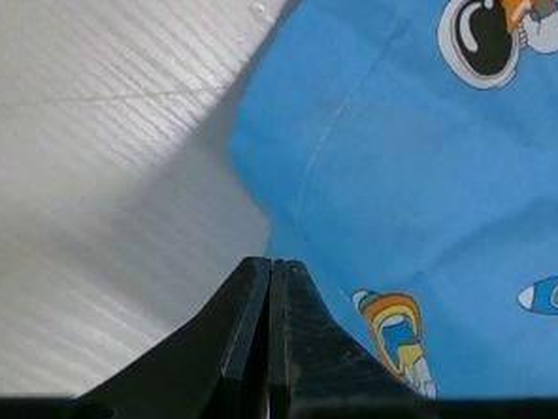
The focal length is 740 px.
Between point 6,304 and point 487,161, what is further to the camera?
point 487,161

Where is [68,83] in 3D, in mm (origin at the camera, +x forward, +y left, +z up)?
(183, 52, 31)

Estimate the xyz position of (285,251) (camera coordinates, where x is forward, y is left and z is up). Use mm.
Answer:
(217, -2, -12)

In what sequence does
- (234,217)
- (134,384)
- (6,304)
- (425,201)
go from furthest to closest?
(425,201), (234,217), (6,304), (134,384)

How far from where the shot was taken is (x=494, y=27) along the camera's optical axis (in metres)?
0.245

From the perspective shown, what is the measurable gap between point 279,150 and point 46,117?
0.065 m

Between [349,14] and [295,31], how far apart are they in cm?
2.0

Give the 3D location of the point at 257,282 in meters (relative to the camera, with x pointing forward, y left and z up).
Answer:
(0.126, 0.004, -0.012)

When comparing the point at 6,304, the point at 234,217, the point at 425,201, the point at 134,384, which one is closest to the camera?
the point at 134,384

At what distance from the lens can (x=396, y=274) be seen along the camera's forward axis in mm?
237

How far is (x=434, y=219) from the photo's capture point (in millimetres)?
241

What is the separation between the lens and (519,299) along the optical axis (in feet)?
0.862

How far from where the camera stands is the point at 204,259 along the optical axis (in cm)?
20.5

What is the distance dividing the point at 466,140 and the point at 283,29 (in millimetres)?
76

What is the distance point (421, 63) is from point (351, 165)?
4.1 cm

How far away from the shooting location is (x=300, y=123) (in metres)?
0.215

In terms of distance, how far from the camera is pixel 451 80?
0.783 ft

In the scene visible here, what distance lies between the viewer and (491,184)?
251mm

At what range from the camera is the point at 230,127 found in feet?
0.671

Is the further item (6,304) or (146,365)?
(6,304)

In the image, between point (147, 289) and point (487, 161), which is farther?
point (487, 161)

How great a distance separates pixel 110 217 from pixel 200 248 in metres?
0.027

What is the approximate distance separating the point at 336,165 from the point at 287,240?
27 millimetres
